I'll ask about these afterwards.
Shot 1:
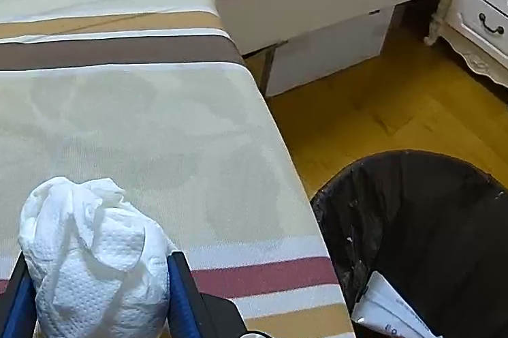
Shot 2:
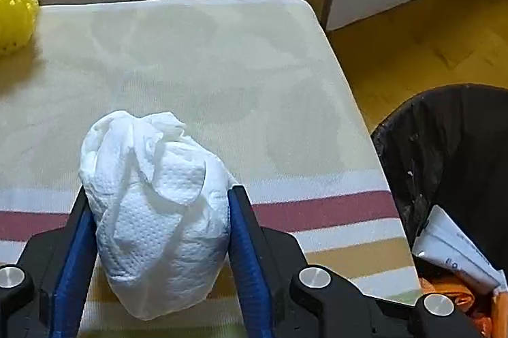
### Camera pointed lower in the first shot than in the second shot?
no

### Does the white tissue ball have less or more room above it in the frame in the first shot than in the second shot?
more

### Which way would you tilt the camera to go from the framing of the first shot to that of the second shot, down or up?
down

